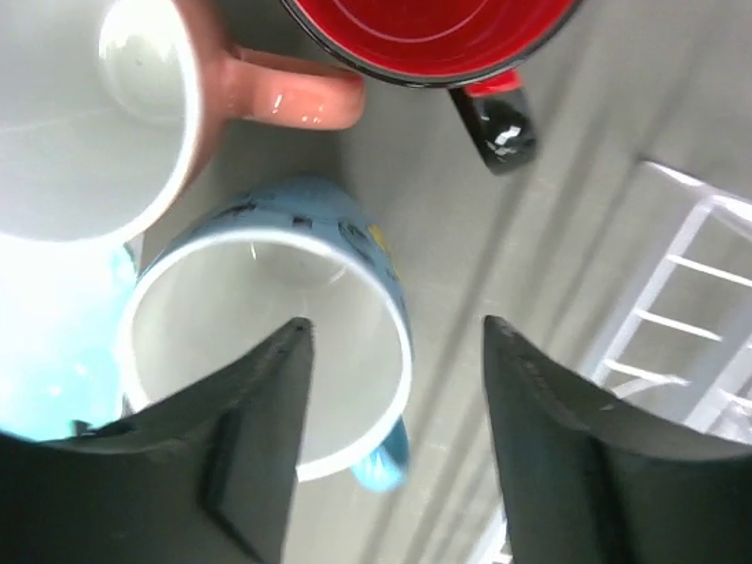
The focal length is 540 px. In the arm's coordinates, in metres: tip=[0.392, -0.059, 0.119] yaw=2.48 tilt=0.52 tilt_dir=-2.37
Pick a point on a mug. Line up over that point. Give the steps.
Mug: at (99, 74)
Spot straight below the gripper: (395, 330)
Error right in the image ≈ -0.110 m
Error up in the image ≈ 0.066 m
Image right, in the arm's axes = (cos(yaw), sin(yaw)) = (cos(2.48), sin(2.48)) = (-0.789, 0.614)
Image up, in the arm's axes = (-sin(yaw), cos(yaw)) = (-0.614, -0.789)
Move = error right × image right + error up × image up = -0.110 × (-0.789, 0.614) + 0.066 × (-0.614, -0.789) = (0.046, -0.120) m
New position = tip + move = (0.392, -0.059) + (0.046, -0.120) = (0.438, -0.179) m
Distance to move = √(0.046² + (-0.120)²) = 0.129 m
Already lined up (within 0.02 m)? 0.129 ≥ 0.02, so no
